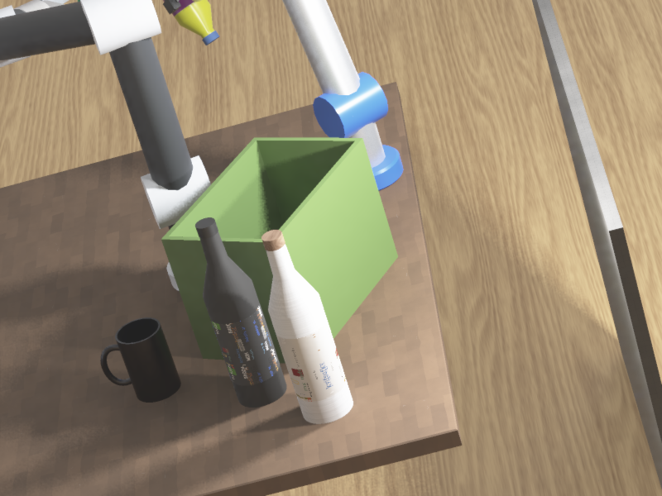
[request] Camera-to-mug at (x=144, y=360) range, in metres? Number only.
[reply] 3.85
[request] Checking: how far is the bottle at (x=239, y=324) from my camera right now, in metres? Number only.
[reply] 3.72
[request] What's the distance from my viewpoint to the spot at (x=406, y=10), in metres? Number only.
[reply] 6.58
[request] Tell me: the spot at (x=455, y=245) or the spot at (x=327, y=51), which is nearer the camera?
[reply] spot at (x=327, y=51)
[request] Give me the depth of the spot at (x=165, y=217). [metres] Number only.
[reply] 4.07
[request] Depth to the spot at (x=52, y=42), please. [metres] Number only.
[reply] 4.03
[request] what's the real distance the spot at (x=229, y=442) to the spot at (x=327, y=51)
[metres] Number only.
[reply] 0.78
